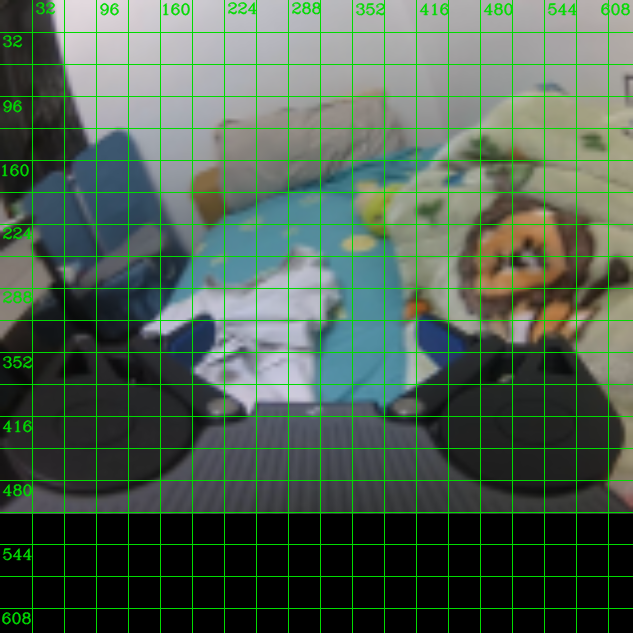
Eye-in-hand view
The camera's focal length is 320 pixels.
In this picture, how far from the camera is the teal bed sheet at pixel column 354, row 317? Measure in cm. About 45.5 cm
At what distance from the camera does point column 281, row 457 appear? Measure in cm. About 4.5 cm
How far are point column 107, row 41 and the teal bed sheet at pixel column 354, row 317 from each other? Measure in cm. About 153.9 cm
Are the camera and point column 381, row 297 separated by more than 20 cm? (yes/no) Yes
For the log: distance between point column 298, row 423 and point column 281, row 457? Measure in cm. About 0.9 cm
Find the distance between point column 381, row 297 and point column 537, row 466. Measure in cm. About 44.8 cm
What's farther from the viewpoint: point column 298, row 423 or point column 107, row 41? Point column 107, row 41
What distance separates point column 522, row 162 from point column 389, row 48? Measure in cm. About 113.7 cm
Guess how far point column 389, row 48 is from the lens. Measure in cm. About 111.7 cm
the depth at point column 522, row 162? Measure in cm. About 29.8 cm
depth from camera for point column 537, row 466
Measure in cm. About 3.4 cm
